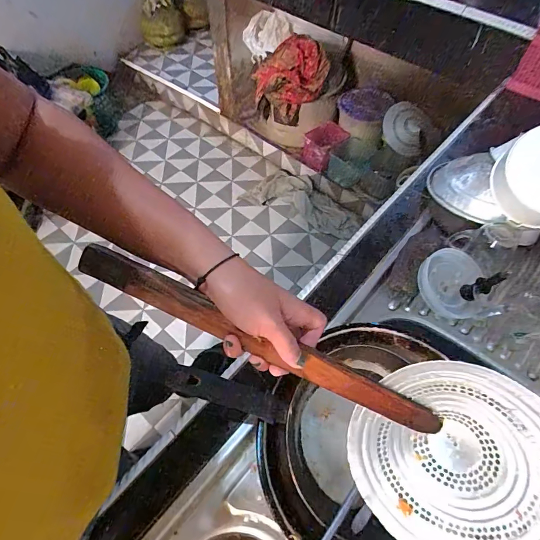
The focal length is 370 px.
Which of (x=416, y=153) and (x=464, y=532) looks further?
(x=416, y=153)

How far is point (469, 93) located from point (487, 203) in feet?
2.91

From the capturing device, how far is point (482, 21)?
1.00 meters

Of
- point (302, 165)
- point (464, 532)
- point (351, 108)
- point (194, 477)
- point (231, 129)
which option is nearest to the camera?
point (464, 532)

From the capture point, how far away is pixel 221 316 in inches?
13.04

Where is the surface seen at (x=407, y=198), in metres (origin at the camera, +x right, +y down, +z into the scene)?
(0.280, -0.144, 0.747)

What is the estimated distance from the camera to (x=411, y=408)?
376 mm

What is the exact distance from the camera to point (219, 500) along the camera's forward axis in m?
0.47

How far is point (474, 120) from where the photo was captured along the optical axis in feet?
2.94

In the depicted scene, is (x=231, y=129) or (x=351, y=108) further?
(x=231, y=129)

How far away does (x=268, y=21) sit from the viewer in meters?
1.86

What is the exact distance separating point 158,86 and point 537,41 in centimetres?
225.6

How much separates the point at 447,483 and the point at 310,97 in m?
1.66

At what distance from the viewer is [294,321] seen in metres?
0.34

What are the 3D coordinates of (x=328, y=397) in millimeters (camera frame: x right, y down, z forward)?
(83, 181, 525)

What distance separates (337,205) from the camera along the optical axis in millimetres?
1822

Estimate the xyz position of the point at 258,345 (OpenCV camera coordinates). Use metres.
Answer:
(-0.011, 0.070, 0.342)

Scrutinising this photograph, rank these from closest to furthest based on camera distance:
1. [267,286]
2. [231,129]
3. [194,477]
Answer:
[267,286] < [194,477] < [231,129]

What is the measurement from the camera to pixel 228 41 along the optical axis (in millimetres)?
1850

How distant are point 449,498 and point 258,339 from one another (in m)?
0.26

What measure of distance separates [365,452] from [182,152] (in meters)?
2.18

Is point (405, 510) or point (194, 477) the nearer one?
point (405, 510)

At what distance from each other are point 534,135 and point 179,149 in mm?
2025
